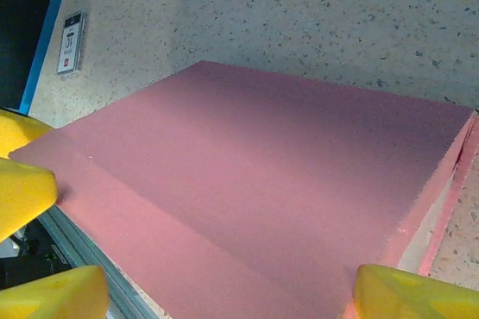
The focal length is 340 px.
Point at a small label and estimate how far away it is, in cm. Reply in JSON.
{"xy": [71, 41], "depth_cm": 47.1}
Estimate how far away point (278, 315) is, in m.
0.093
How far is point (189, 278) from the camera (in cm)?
10.8
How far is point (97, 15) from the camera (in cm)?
45.5
